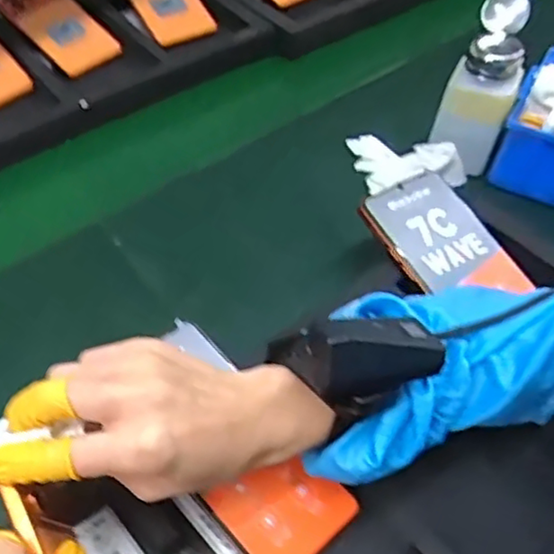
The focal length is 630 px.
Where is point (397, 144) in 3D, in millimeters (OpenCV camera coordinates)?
(104, -116, 607)

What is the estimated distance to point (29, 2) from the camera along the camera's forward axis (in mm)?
724

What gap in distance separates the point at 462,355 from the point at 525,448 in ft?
0.368

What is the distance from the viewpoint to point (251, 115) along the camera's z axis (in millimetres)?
649

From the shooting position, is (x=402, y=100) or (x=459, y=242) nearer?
(x=459, y=242)

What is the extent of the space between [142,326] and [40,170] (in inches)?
8.37

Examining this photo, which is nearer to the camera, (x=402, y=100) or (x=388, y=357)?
(x=388, y=357)

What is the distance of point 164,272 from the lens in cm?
48.8

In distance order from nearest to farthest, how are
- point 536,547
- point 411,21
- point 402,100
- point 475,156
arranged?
1. point 536,547
2. point 475,156
3. point 402,100
4. point 411,21

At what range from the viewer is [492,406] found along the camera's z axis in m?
0.346

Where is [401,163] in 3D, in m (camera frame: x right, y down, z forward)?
(0.104, -0.096, 0.585)

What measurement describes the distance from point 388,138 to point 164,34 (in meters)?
0.294

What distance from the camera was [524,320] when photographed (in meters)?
0.357

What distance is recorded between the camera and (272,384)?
33.1cm

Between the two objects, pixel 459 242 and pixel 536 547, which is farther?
pixel 459 242

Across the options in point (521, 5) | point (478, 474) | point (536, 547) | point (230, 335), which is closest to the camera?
point (536, 547)

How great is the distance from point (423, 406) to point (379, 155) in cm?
31.1

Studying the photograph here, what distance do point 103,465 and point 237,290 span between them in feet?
0.747

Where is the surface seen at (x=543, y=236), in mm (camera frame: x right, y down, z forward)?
(223, -30, 586)

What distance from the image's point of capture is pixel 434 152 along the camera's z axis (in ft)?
1.899

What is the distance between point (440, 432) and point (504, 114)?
0.293m

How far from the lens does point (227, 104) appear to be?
65.0cm

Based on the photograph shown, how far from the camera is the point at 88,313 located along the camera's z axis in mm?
478
